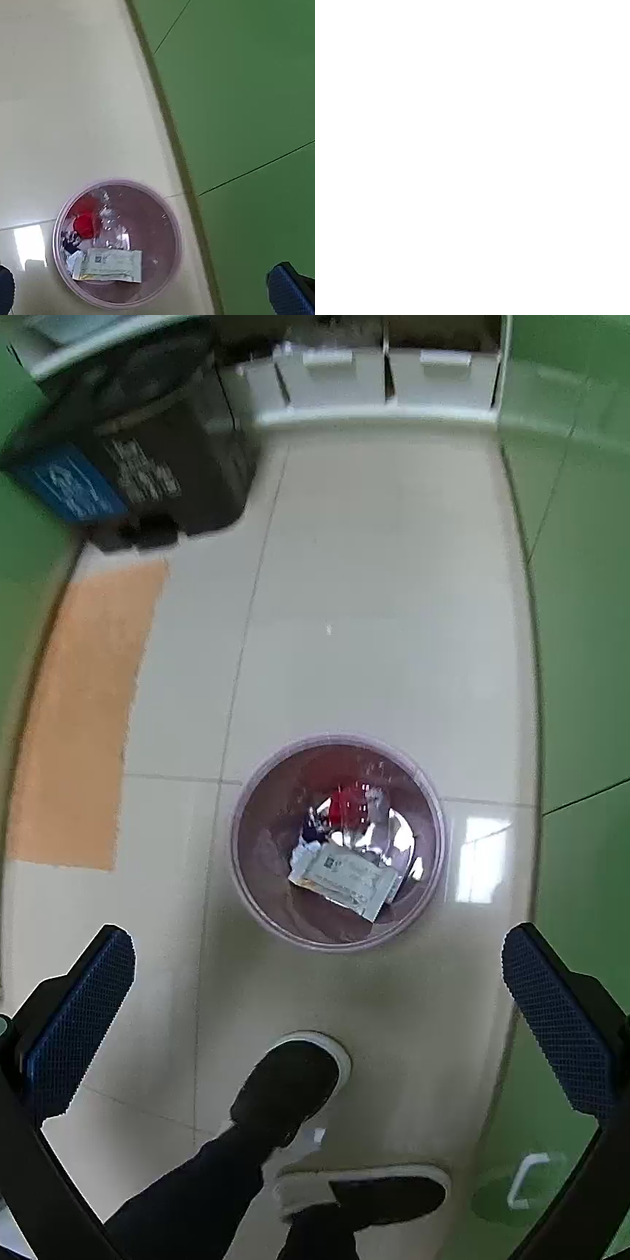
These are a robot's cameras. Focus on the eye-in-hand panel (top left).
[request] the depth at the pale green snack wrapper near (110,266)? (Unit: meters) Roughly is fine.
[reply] The depth is 0.61 m.
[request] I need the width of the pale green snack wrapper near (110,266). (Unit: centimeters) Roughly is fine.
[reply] Best guess: 7 cm.
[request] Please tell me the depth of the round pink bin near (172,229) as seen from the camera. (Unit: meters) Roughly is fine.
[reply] It's about 0.52 m away.
